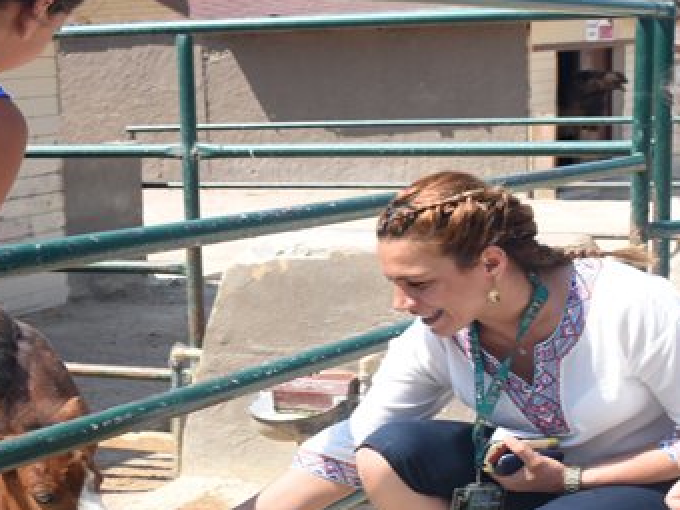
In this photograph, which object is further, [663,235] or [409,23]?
[409,23]

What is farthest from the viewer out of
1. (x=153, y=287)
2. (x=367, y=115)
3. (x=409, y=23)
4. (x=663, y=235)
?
(x=367, y=115)

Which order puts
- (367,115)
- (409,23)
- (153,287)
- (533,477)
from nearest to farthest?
(533,477), (409,23), (153,287), (367,115)

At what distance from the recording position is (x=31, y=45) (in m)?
1.83

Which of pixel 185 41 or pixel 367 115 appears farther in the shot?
pixel 367 115

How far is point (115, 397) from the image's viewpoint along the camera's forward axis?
304 inches

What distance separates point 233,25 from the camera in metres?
4.74

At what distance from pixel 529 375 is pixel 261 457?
10.8 feet

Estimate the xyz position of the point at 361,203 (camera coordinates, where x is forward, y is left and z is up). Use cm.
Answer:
(316, -4, 11)

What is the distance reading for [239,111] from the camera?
20.3 metres

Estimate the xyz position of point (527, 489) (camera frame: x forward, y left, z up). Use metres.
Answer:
(2.56, -0.31, -0.39)

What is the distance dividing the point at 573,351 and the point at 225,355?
3.28 m

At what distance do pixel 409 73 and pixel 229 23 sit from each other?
14.4 m

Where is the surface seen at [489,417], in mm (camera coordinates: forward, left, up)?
(2622, -252, -274)

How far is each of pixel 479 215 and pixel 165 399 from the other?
24.5 inches

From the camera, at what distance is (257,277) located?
5.74m

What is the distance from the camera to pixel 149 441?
6278mm

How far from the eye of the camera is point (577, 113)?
21593 millimetres

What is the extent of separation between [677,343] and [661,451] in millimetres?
184

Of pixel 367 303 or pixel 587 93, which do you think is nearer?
pixel 367 303

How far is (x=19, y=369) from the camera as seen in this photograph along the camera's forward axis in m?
4.03

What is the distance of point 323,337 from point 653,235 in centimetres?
177

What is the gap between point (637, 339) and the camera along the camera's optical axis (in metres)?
2.47
